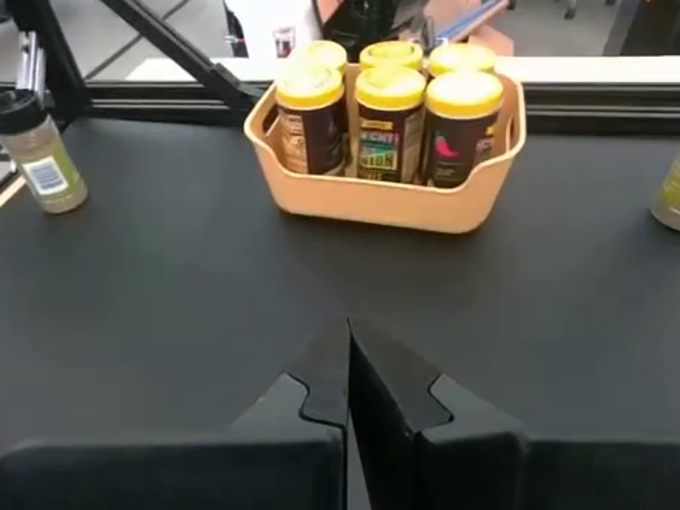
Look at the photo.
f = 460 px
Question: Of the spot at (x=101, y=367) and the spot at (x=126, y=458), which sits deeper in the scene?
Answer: The spot at (x=101, y=367)

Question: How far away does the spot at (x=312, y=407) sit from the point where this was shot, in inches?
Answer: 2.5 in

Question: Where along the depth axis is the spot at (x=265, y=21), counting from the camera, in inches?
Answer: 75.2 in

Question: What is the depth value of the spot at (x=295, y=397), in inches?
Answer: 2.6 in

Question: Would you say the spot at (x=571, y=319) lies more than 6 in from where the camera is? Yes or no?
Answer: Yes

